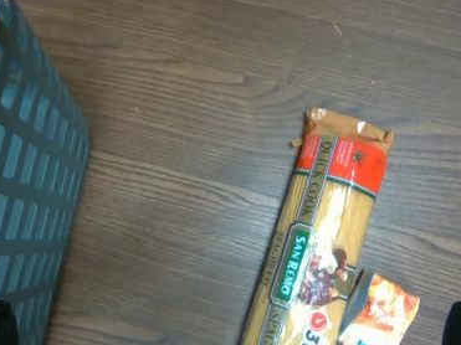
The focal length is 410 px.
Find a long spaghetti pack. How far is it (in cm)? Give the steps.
Pixel: (306, 282)
Opposite edges: (267, 254), (354, 281)
Apparent span = √((354 - 267)² + (281 - 254)²) = 91 px
Physical span ≈ 8.5 cm
Depth = focal length · physical span / apparent span = 410 · 8.5 / 91 = 38.3 cm
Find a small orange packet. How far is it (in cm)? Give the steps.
Pixel: (380, 312)
Opposite edges: (349, 304), (404, 334)
Apparent span = √((404 - 349)² + (334 - 304)²) = 63 px
Physical span ≈ 5.6 cm
Depth = focal length · physical span / apparent span = 410 · 5.6 / 63 = 36.4 cm
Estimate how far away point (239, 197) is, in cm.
42.0
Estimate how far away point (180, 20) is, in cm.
45.2
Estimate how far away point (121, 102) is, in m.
0.435
